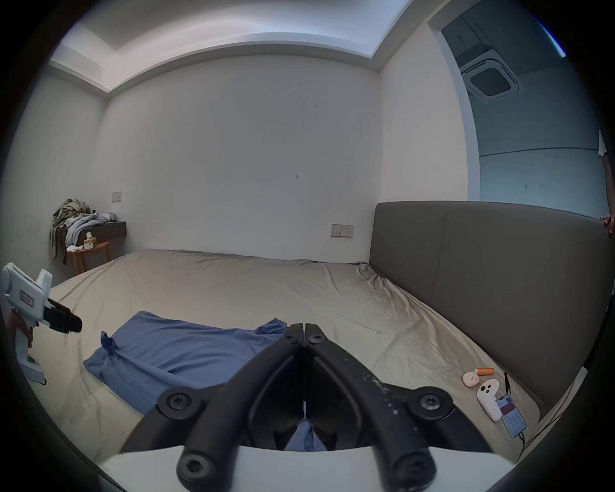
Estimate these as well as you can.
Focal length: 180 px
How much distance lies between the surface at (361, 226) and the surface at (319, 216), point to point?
approx. 35.1 cm
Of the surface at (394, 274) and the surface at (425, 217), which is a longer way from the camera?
the surface at (394, 274)
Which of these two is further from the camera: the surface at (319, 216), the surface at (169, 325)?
the surface at (319, 216)
